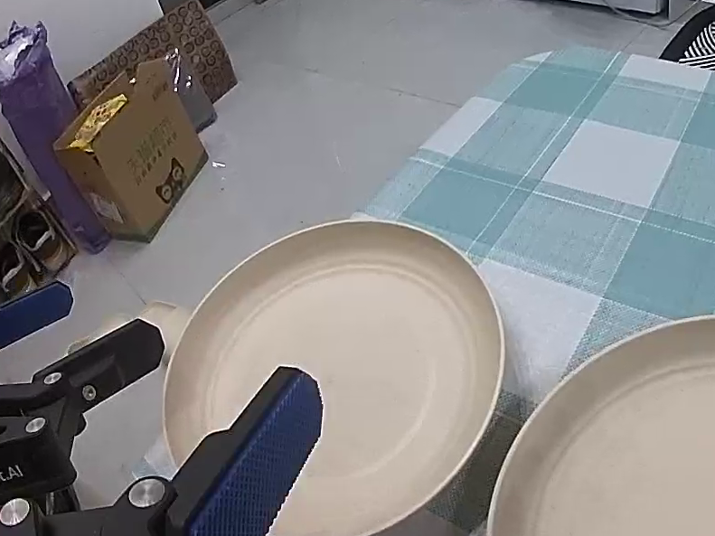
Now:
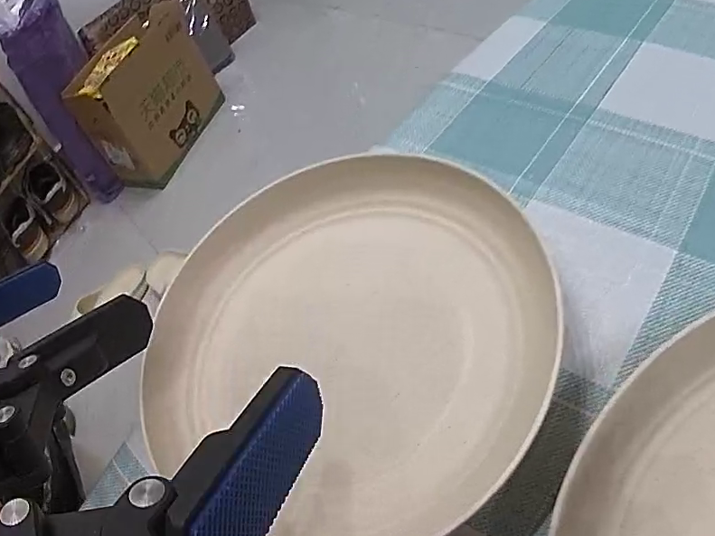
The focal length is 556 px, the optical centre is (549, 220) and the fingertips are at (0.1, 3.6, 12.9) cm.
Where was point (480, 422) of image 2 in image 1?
[440, 432]
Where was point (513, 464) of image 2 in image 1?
[462, 461]
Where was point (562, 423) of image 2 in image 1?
[505, 432]
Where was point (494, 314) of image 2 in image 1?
[452, 348]
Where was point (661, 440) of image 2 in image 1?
[579, 445]
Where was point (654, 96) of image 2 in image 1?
[591, 167]
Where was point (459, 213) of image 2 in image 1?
[424, 269]
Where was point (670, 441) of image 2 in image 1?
[587, 446]
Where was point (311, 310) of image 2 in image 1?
[305, 348]
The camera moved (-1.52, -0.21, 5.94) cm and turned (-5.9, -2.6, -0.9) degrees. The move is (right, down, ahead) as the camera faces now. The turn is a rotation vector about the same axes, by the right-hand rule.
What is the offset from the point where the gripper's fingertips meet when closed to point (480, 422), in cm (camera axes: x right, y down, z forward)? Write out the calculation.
Same point in image 1: (440, 432)
Lens distortion: too large to triangulate
Depth by eye ≈ 19.6 cm
Right of the camera ≈ -2.6 cm
Down from the camera ≈ 7.5 cm
From the fingertips = (right, down, depth) - fingertips = (-2.6, 7.5, 19.6) - (0.1, 3.6, 12.9) = (-2.7, 3.9, 6.7) cm
Would the fingertips close on that exact spot? no
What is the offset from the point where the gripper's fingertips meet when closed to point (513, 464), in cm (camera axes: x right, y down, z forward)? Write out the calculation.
Same point in image 1: (462, 461)
Lens distortion: large, but it mostly cancels out here
Corrected for the turn = (462, 461) rotated by (5.9, 2.6, 0.9) degrees = (487, 393)
Disparity in y = 393 - 464 = -71 px
Pixels from centre = 393 - 220 = 173 px
Depth = (focal length × move down - pixels from centre × move ahead) / disparity = (556 × (-0.21) - 173 × 5.94) / (-71) = (-116.76 - 1027.62) / (-71) = -1144.38 / (-71) = 16.1 cm
Right of the camera ≈ -1.1 cm
Down from the camera ≈ 7.7 cm
From the fingertips = (right, down, depth) - fingertips = (-1.1, 7.7, 16.1) - (0.1, 3.6, 12.9) = (-1.2, 4.1, 3.2) cm
Would the fingertips close on that exact spot? no
